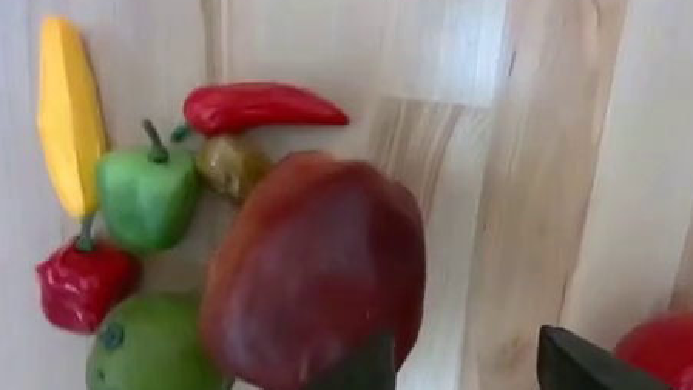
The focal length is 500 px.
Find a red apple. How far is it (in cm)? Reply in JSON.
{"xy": [317, 267], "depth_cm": 13.4}
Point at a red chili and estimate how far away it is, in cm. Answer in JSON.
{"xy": [90, 272], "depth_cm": 16.6}
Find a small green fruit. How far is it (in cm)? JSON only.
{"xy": [156, 379], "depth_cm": 15.4}
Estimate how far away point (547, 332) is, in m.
0.104
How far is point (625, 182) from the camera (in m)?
0.194
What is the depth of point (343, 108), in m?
0.178
